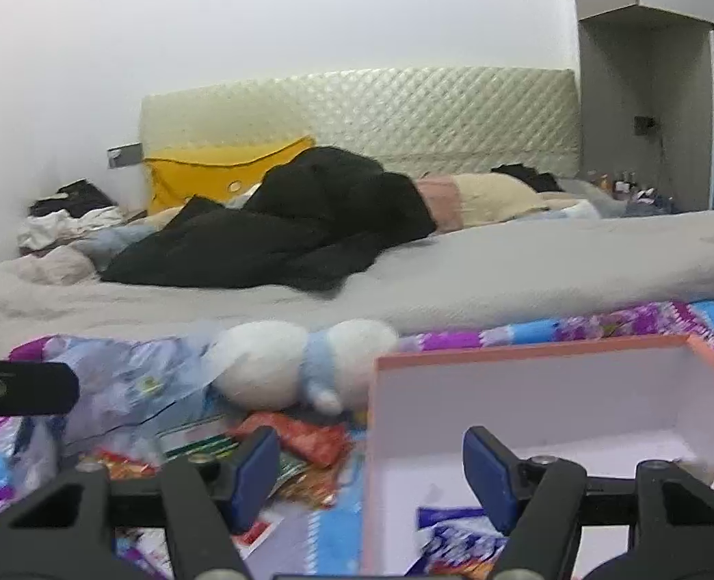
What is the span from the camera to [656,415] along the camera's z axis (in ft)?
1.544

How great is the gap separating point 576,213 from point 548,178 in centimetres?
33.9

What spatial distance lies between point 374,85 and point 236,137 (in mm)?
580

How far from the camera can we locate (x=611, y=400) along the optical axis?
1.540 ft

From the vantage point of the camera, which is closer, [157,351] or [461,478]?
[461,478]

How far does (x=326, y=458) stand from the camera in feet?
1.556

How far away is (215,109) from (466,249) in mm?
1387

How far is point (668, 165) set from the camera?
1.891 meters

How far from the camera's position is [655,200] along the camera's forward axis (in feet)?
6.130

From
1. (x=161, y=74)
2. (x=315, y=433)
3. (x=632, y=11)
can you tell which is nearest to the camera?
(x=315, y=433)

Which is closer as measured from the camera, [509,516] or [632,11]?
[509,516]

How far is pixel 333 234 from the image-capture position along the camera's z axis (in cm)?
100.3

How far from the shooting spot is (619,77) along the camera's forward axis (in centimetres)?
191.0

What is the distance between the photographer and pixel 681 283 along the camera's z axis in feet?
2.504

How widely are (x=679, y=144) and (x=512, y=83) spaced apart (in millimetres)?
768

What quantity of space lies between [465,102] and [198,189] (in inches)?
43.19

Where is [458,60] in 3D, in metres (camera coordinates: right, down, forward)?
(0.416, -0.962, 1.947)

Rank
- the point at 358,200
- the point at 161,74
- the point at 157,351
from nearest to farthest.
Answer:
the point at 157,351, the point at 358,200, the point at 161,74

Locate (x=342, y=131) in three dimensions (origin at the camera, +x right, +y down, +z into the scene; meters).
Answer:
(-0.057, -0.625, 1.944)

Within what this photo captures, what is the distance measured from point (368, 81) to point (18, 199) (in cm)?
148.5

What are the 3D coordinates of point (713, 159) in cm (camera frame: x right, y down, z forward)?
(138.6, -53.5, 159.1)

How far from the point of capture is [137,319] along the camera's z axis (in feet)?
2.564
